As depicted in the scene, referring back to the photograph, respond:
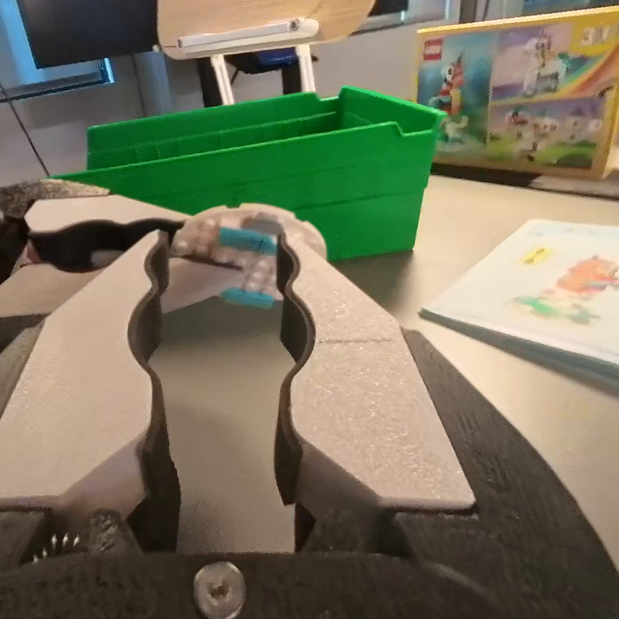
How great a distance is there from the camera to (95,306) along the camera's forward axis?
9.4 centimetres

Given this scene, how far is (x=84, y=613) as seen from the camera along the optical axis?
47mm

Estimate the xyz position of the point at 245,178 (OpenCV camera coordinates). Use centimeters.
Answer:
(-4.5, -9.0, 30.0)

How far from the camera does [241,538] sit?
0.177 meters

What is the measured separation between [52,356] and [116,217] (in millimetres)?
113

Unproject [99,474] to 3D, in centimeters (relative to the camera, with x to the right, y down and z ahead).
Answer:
(-3.1, 2.4, 6.4)

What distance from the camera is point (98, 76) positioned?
2.526 metres

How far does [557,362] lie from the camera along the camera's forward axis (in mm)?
259

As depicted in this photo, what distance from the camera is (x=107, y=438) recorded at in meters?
0.068

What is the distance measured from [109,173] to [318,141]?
13.9 cm

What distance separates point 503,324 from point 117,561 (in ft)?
0.851

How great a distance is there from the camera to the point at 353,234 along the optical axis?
1.156ft

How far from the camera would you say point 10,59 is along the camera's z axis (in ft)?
7.091

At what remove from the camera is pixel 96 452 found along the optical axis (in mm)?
66

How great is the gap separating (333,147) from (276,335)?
0.429 ft

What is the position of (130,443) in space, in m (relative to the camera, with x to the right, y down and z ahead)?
(-0.028, 0.021, 0.068)
